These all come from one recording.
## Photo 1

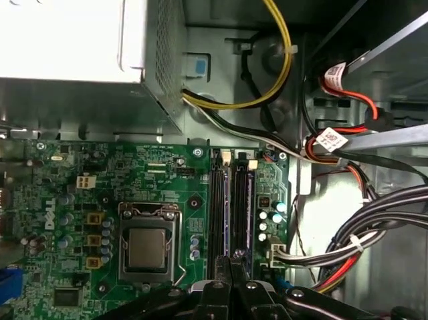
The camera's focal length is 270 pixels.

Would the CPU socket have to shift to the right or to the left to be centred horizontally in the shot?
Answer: Right.
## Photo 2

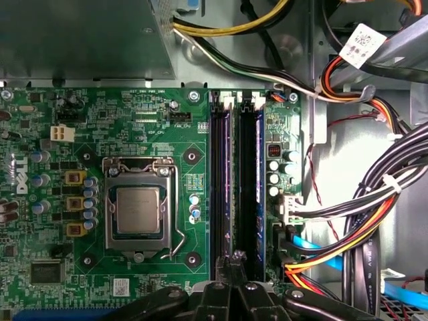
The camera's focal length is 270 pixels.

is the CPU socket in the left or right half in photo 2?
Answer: Left.
